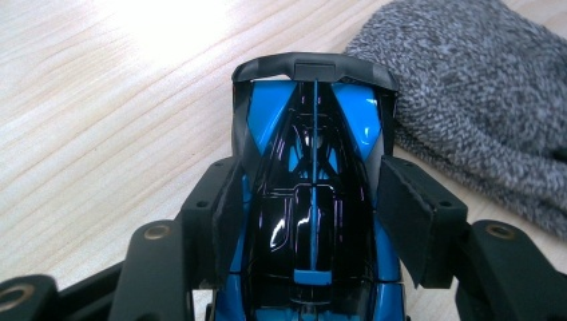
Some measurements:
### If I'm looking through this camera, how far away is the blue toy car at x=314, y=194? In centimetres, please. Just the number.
8.7

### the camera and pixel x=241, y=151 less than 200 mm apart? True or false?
true

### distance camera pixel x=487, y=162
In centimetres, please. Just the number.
12.4

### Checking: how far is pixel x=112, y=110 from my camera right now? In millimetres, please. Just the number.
149

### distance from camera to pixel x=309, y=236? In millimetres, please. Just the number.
83

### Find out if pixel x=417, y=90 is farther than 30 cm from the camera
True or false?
false

